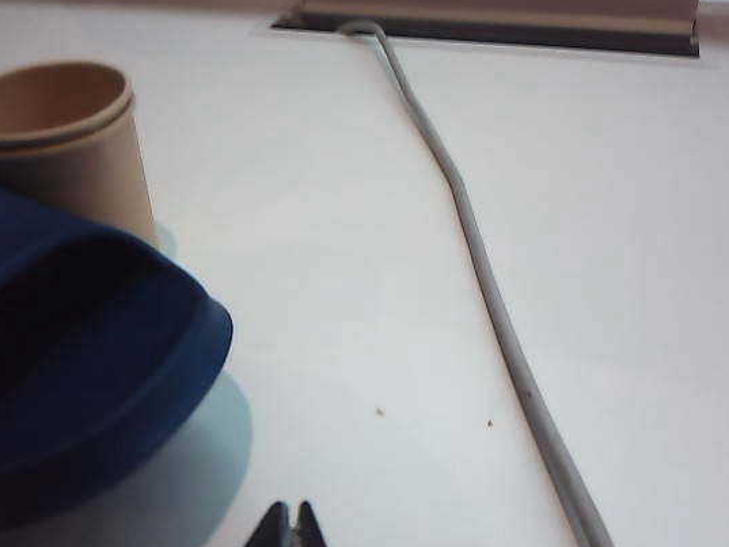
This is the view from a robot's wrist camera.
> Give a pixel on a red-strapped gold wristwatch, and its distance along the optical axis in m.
There isn't a red-strapped gold wristwatch in this view.
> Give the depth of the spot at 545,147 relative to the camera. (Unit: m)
0.395 meters
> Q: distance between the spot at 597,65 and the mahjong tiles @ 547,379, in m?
This photo doesn't show any mahjong tiles.
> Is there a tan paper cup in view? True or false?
True
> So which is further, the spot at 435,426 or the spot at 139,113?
The spot at 139,113
